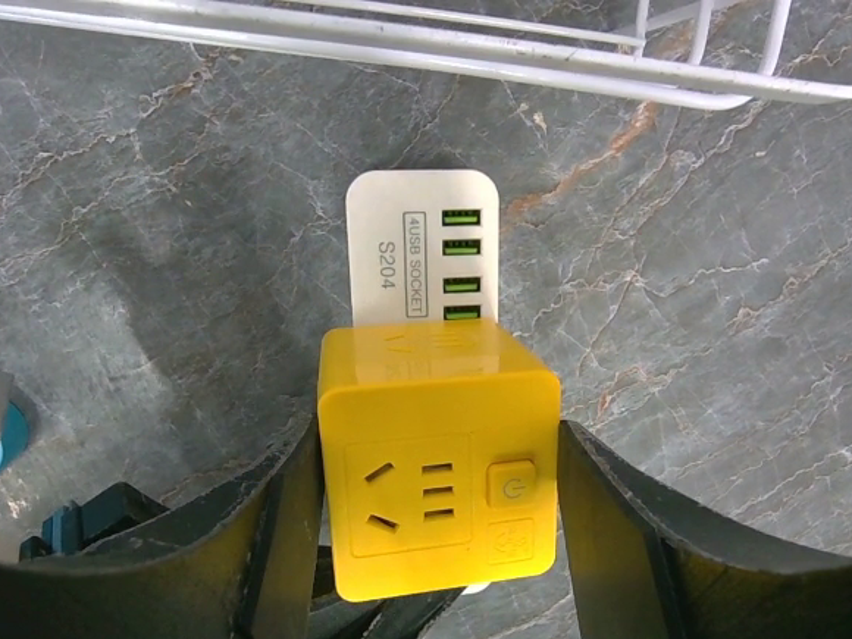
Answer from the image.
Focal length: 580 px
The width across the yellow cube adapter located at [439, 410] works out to 6 cm.
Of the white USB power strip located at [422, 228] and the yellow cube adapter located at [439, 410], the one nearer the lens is the yellow cube adapter.
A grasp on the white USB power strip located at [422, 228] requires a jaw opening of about 5 cm.
